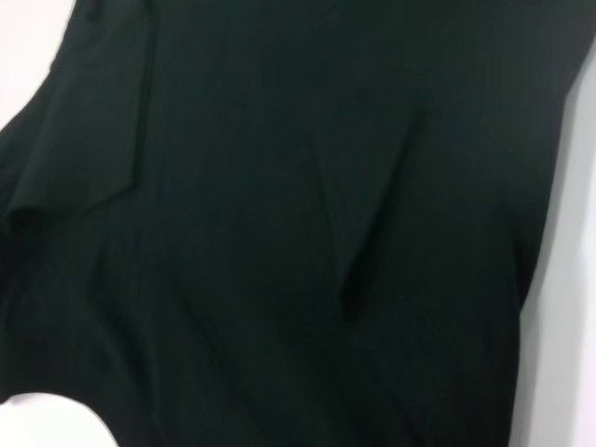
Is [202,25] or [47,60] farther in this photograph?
[47,60]

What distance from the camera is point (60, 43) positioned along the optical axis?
1.763 ft

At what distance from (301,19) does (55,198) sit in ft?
0.80

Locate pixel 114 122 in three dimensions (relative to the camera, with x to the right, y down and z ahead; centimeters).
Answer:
(-14.9, -8.0, 44.7)

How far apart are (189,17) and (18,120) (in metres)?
0.22

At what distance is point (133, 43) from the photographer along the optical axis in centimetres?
46.5

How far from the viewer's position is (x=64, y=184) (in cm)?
45.2

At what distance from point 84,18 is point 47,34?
7.4 centimetres

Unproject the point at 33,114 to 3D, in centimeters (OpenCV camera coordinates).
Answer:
(-24.7, -10.1, 52.2)

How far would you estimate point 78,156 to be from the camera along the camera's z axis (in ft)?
1.50

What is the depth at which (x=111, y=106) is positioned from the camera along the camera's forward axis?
456mm

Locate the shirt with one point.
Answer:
[298,234]

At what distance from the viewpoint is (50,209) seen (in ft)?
1.48

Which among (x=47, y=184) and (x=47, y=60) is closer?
(x=47, y=184)

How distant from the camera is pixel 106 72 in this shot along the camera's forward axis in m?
0.48

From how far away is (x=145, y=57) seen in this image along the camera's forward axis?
0.45 meters

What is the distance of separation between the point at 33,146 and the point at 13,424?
0.749 feet
